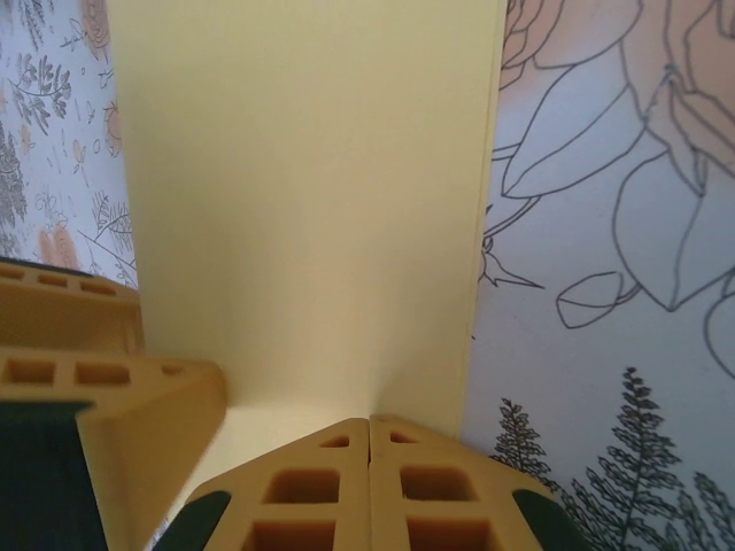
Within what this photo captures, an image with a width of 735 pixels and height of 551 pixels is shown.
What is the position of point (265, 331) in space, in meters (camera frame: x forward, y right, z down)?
(0.108, -0.024, 0.013)

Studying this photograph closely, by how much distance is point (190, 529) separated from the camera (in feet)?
0.18

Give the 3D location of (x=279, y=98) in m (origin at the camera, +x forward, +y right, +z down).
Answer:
(0.086, -0.017, -0.034)

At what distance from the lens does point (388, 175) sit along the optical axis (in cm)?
7.6

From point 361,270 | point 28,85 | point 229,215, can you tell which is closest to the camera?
point 361,270

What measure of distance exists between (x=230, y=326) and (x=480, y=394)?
70 millimetres

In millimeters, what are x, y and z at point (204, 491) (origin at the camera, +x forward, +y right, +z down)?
(64, -23, 31)

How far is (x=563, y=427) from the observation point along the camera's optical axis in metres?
0.07

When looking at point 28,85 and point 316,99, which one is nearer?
point 316,99

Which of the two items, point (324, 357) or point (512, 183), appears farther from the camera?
point (324, 357)

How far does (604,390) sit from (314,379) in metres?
0.06

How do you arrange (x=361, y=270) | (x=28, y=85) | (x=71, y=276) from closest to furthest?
(x=361, y=270) → (x=71, y=276) → (x=28, y=85)

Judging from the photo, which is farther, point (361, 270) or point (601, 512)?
point (361, 270)

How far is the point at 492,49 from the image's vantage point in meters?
0.06

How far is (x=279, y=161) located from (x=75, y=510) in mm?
72

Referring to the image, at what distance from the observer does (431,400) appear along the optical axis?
81 mm

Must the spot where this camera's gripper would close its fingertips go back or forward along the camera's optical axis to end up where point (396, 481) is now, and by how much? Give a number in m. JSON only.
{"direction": "back", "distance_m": 0.027}

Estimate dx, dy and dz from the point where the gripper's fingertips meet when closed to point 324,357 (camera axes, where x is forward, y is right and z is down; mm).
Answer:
(3, -10, -16)

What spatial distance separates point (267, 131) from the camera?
9.0cm

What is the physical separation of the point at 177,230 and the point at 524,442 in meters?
0.10

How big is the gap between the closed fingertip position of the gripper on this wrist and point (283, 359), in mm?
28

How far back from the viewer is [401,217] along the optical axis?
77mm

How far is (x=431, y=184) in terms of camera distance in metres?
0.07

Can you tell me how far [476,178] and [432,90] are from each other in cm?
1.5

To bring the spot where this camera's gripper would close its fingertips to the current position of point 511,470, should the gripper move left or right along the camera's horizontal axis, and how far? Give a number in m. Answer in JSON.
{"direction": "right", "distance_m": 0.022}

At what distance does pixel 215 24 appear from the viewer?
9.4 cm
